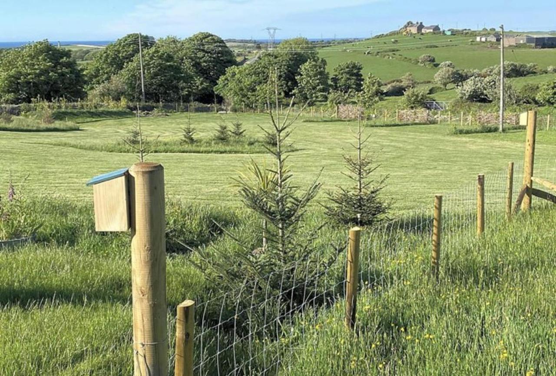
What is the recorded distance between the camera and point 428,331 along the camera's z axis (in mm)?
4199

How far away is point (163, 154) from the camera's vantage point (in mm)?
25797

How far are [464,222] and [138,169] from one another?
6.74 m

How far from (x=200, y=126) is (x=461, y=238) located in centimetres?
3863

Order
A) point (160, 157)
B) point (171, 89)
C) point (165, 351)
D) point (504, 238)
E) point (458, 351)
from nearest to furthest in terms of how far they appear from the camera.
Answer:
point (165, 351)
point (458, 351)
point (504, 238)
point (160, 157)
point (171, 89)

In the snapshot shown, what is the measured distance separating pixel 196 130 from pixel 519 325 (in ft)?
124

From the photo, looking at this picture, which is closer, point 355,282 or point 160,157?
point 355,282

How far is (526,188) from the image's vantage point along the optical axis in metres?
8.89

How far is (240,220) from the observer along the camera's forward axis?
982cm

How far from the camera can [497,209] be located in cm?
1054

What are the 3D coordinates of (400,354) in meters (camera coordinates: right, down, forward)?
(0.81, 1.11, 3.90)

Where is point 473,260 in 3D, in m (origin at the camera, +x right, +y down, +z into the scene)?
(2.04, 0.76, 6.14)

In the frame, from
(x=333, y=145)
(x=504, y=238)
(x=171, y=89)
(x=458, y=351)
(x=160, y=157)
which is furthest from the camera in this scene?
(x=171, y=89)

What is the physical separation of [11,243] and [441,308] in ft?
18.4

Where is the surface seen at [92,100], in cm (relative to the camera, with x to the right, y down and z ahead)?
(-1947, -922, 6178)

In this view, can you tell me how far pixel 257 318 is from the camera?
16.4 ft

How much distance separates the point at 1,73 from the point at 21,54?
3.38m

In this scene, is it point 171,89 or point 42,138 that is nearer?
point 42,138

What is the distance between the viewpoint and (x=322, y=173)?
64.6 feet

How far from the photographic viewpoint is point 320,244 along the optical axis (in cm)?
726

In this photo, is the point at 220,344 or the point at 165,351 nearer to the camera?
the point at 165,351

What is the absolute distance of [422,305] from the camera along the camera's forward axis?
4.71 meters

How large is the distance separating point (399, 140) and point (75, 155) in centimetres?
1820
